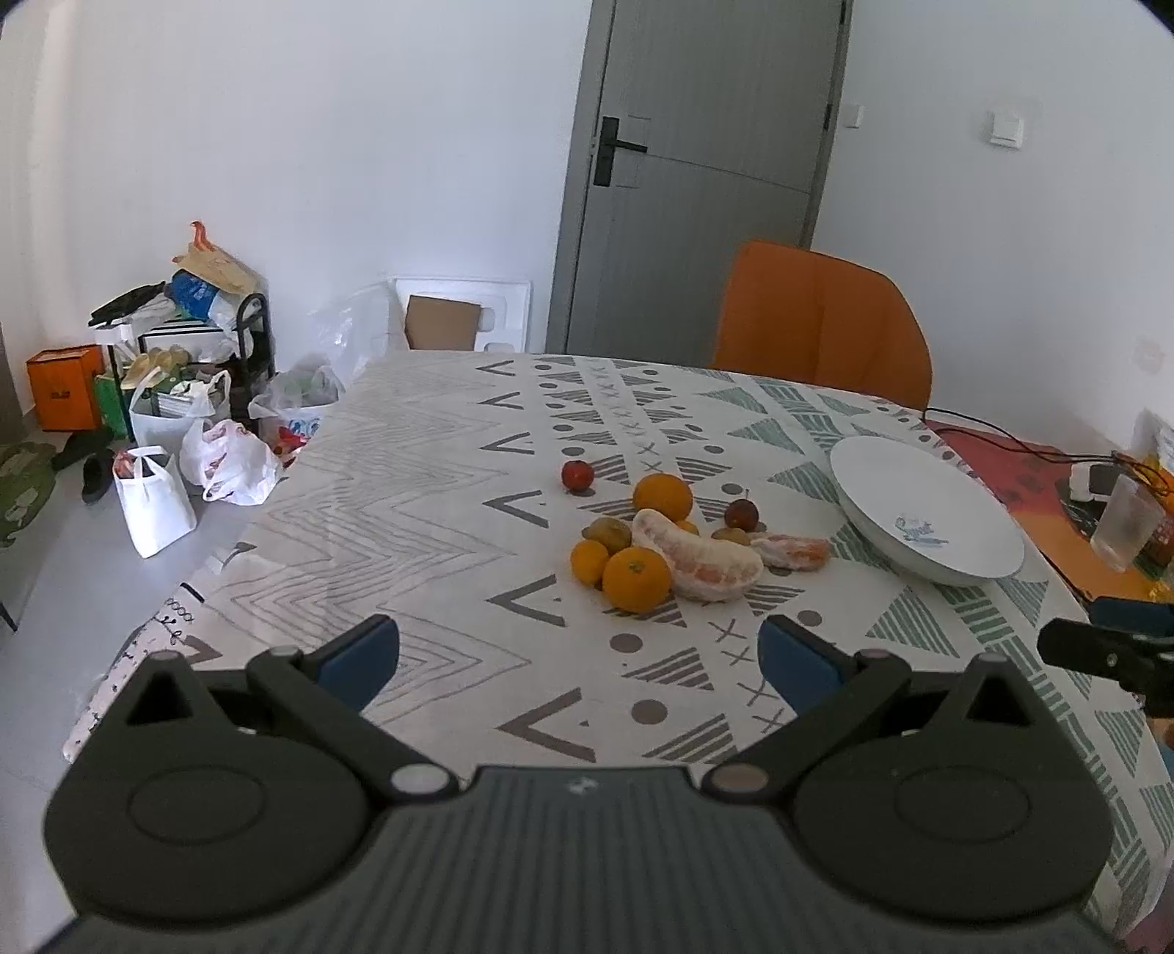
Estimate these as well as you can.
1. Is a rightward sweep from the image centre the one that risks meeting the white plate near 931,518?
Yes
2. If the photo were mistakenly rotated 180 degrees and then flipped top-to-bottom, which side of centre would the white plate near 931,518 be on, left or right?
Left
